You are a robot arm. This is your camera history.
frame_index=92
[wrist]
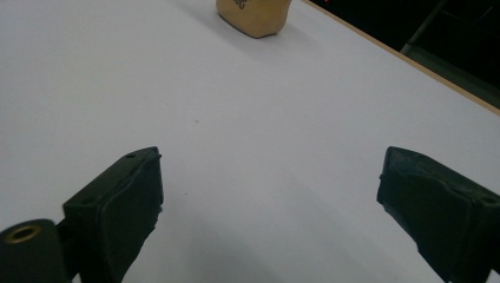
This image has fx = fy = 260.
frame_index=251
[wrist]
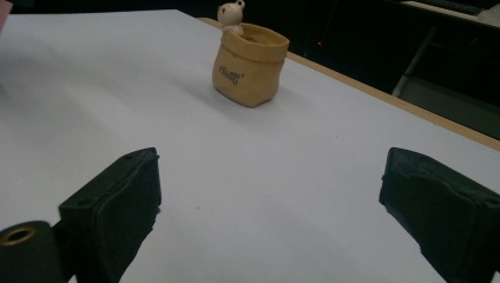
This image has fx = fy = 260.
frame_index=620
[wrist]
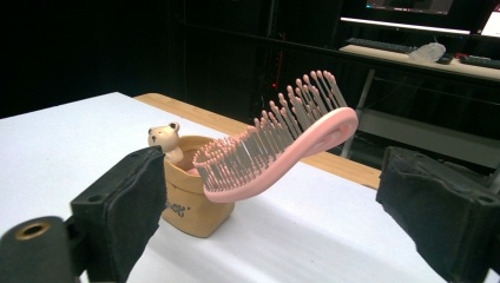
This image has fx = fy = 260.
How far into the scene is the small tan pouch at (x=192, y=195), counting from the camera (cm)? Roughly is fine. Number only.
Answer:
23
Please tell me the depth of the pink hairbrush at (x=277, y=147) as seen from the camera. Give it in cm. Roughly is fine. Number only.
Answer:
12
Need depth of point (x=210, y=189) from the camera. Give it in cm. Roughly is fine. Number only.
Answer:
16
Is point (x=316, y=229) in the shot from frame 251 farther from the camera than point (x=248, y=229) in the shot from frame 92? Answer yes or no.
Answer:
yes
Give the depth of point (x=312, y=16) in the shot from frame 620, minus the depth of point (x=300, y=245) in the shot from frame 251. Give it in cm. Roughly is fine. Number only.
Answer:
150
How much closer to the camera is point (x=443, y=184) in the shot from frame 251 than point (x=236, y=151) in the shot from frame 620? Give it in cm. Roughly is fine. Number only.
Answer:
7
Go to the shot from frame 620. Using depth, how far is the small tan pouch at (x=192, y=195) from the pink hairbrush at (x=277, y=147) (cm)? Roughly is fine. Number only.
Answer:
13
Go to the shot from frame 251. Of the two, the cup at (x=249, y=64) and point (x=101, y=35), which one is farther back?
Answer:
point (x=101, y=35)
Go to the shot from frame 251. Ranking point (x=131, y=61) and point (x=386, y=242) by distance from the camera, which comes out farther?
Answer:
point (x=131, y=61)
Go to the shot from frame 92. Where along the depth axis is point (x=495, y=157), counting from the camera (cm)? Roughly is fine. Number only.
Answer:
26
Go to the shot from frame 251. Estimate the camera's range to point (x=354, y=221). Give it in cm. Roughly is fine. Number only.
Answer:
20
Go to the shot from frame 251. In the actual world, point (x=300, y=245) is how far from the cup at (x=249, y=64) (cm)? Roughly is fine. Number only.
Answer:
19
